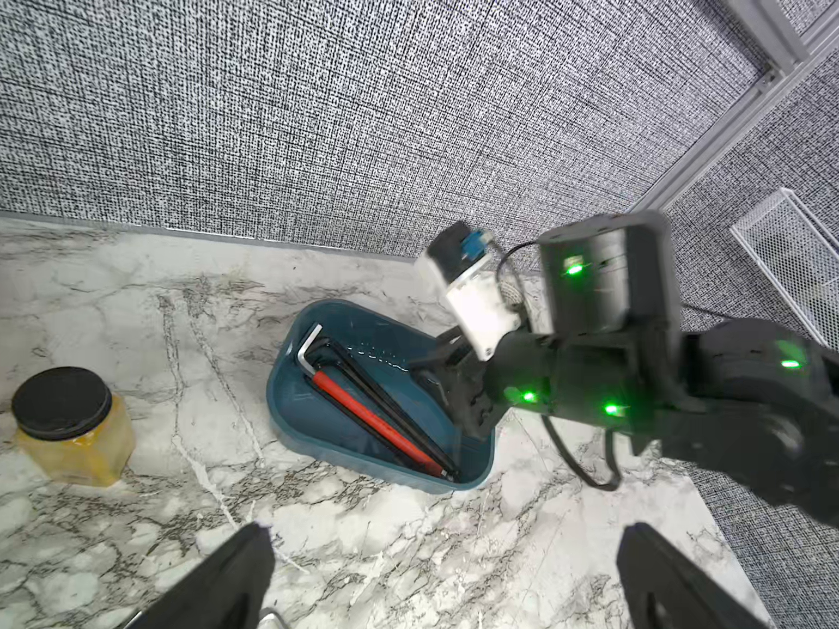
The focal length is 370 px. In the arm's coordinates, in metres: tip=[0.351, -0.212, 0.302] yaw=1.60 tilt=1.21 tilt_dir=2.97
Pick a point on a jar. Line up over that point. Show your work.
Jar: pixel (73, 420)
Where the gripper would land: (270, 618)
Error right in the picture ~ -0.153 m
Error up in the picture ~ 0.082 m
Picture right, in the arm's axes = (cos(yaw), sin(yaw)) = (cos(1.60), sin(1.60)) = (-0.029, 1.000)
Picture up, in the arm's axes = (-sin(yaw), cos(yaw)) = (-1.000, -0.029)
Move = error right * picture right + error up * picture up = -0.153 * (-0.029, 1.000) + 0.082 * (-1.000, -0.029) = (-0.078, -0.155) m
Target = tip + move = (0.351, -0.212) + (-0.078, -0.155) = (0.273, -0.367) m
Length of the move = sqrt((-0.078)**2 + (-0.155)**2) = 0.174 m
Lined up already (within 0.02 m)? 0.174 >= 0.02, so no
